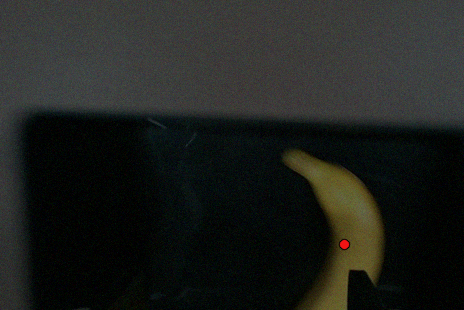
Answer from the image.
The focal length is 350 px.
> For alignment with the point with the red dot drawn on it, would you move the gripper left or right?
right
